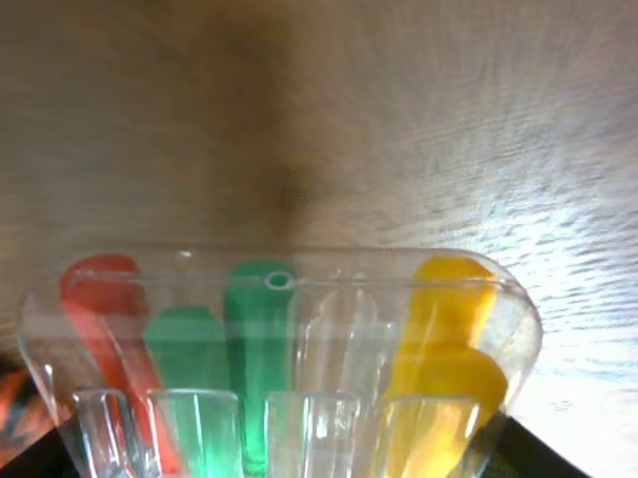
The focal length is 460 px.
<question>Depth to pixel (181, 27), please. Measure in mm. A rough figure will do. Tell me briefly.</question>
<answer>I'd say 102 mm.</answer>
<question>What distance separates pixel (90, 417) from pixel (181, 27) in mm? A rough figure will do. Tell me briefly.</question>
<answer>About 83 mm apart.</answer>
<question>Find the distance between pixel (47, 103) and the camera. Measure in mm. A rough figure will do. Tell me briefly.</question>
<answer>Roughly 108 mm.</answer>
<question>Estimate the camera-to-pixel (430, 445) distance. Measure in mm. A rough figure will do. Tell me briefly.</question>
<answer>73 mm, roughly.</answer>
